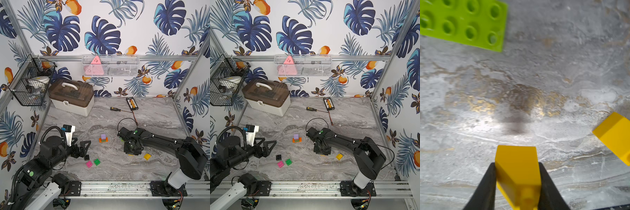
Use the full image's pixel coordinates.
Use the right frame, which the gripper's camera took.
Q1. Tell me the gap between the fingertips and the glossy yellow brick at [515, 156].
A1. 0.6 in

